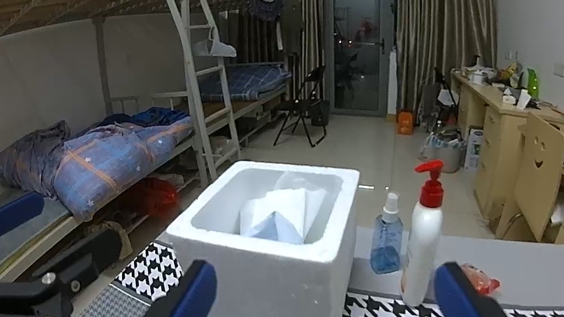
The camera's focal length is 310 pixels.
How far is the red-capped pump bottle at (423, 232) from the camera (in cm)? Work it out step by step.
Physical size ≈ 3.7 cm
Edges: (409, 231), (441, 235)
Size in the image = sqrt((441 - 409)^2 + (235 - 231)^2) = 32 px
Distance from the camera = focal length * physical size / size in the image = 310 * 3.7 / 32 = 35.8 cm
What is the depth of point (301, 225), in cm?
38.8
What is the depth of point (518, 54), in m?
2.390
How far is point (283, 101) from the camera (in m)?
3.769
